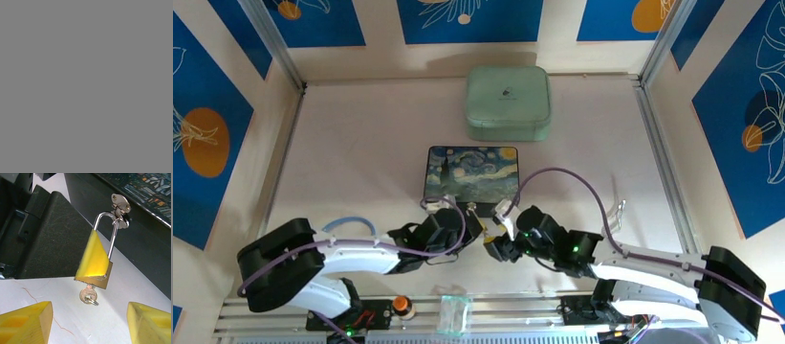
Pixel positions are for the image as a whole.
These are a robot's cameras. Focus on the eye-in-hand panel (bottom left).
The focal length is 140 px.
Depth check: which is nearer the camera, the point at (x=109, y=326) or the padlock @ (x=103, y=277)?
Looks like the padlock @ (x=103, y=277).
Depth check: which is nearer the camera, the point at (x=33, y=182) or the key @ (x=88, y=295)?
Looks like the key @ (x=88, y=295).
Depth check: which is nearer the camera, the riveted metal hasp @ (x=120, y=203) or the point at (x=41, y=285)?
Looks like the riveted metal hasp @ (x=120, y=203).
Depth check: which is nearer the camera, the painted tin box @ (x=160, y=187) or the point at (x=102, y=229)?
Looks like the painted tin box @ (x=160, y=187).
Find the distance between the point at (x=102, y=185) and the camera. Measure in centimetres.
It's 11.9 cm away.
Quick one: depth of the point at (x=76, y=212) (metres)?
0.093 m or so.
